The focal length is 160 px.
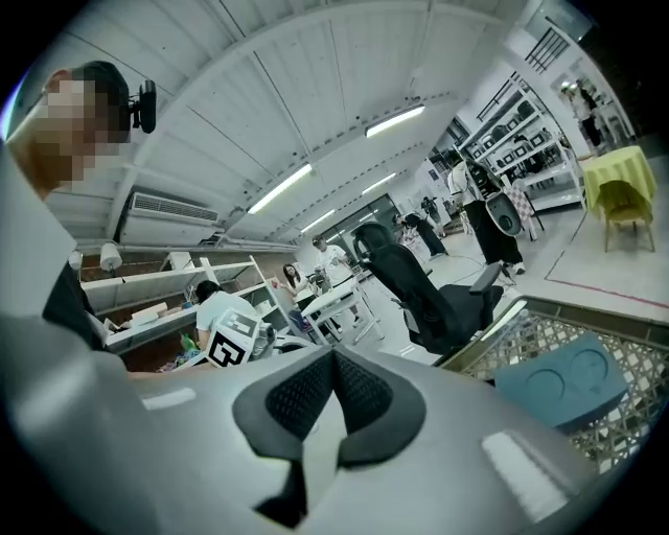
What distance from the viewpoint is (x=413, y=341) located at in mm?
866

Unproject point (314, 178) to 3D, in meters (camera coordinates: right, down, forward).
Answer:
(-0.472, -1.849, 3.033)

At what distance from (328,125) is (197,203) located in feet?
7.210

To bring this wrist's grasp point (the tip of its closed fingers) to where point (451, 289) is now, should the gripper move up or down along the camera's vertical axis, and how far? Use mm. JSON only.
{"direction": "down", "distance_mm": 119}

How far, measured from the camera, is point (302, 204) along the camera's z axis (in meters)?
3.859

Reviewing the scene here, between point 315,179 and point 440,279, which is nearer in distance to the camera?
point 440,279

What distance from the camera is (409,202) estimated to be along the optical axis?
4.547m

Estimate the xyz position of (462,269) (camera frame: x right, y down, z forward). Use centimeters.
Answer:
(203.3, 4.0, 216.5)

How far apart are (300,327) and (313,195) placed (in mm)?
3057

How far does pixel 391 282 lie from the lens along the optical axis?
0.889 metres

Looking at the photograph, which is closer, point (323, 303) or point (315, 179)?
point (323, 303)

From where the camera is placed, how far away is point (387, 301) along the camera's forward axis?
280.1 centimetres

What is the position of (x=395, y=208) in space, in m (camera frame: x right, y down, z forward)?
(1.782, -1.763, 4.468)

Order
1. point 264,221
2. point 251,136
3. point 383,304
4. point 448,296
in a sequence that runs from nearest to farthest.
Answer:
point 448,296, point 251,136, point 383,304, point 264,221

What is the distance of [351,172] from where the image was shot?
3644 millimetres

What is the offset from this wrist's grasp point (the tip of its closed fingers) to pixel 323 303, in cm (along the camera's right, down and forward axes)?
(-15.2, 39.2, 176.1)

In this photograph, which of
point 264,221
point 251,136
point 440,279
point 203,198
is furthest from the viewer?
point 264,221

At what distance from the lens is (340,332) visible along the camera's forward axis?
8.588ft

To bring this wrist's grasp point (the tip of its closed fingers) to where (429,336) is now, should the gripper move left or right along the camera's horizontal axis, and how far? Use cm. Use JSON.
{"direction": "right", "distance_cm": 49.3}

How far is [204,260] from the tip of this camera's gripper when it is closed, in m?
2.171

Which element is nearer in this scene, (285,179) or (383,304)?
(285,179)

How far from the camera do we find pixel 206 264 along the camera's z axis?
5.228 feet

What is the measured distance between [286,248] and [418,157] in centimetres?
504.8

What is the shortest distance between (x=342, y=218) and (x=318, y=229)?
2.659 ft

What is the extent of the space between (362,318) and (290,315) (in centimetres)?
121.1

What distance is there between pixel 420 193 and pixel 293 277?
15.251 ft

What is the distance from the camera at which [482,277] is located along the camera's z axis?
601mm
